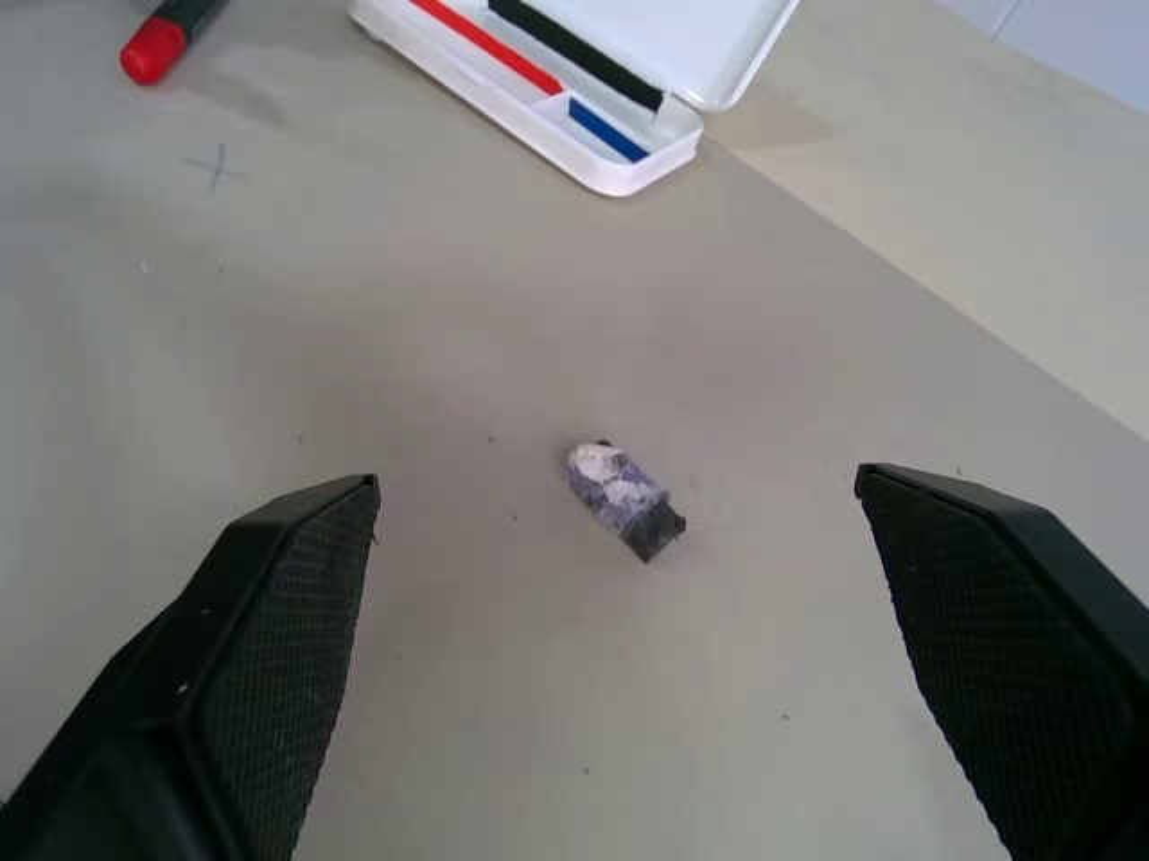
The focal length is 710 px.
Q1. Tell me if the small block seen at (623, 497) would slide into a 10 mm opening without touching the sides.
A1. no

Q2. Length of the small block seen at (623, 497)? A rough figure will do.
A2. 42 mm

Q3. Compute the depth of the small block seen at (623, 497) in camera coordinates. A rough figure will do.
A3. 224 mm

